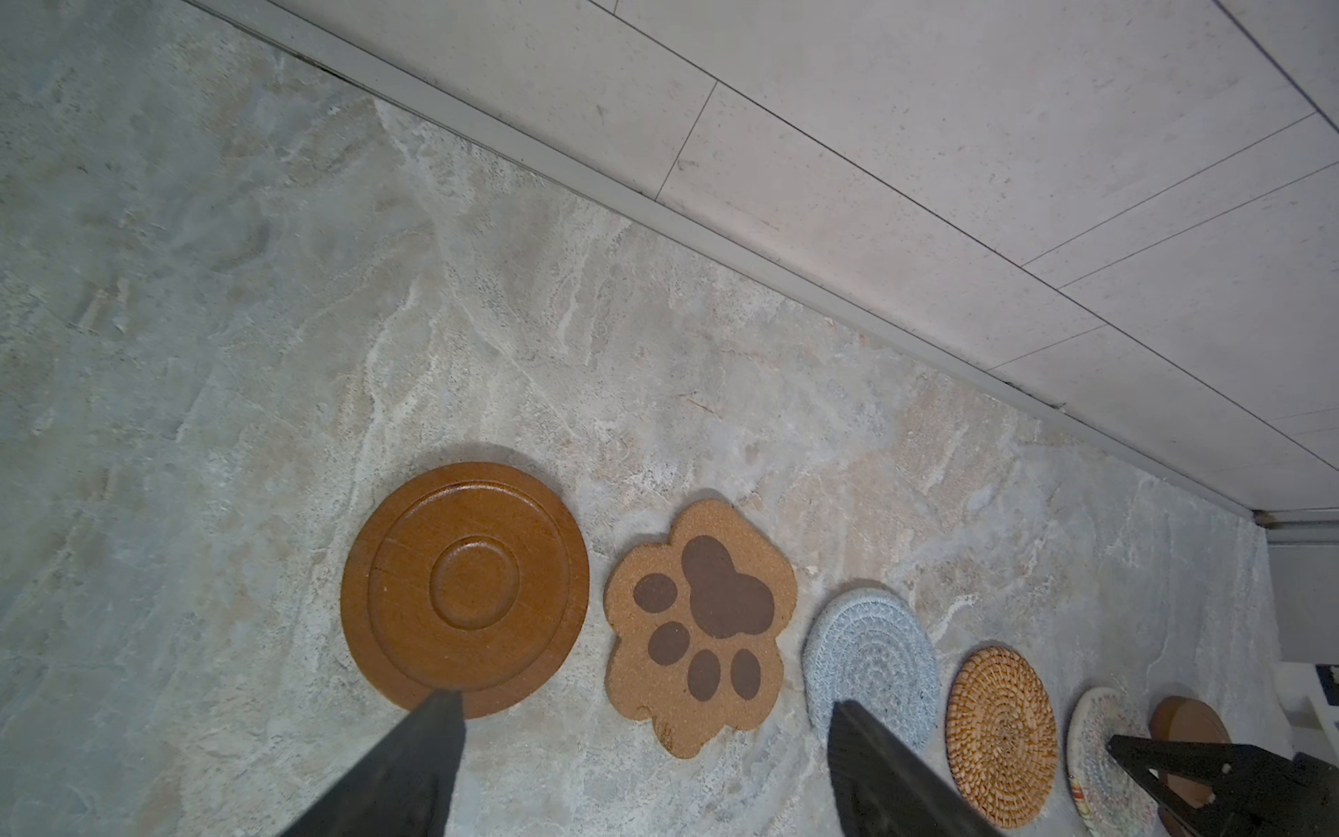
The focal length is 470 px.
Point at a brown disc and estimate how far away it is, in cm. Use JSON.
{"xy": [467, 570], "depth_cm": 22.4}
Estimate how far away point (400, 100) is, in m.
0.260
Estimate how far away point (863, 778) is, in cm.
7.9
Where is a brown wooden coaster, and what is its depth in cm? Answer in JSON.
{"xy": [1188, 719], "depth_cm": 40.1}
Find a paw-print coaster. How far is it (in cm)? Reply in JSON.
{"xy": [699, 594], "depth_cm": 26.5}
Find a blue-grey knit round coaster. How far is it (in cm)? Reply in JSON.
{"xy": [867, 646], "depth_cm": 29.9}
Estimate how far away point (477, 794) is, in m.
0.215
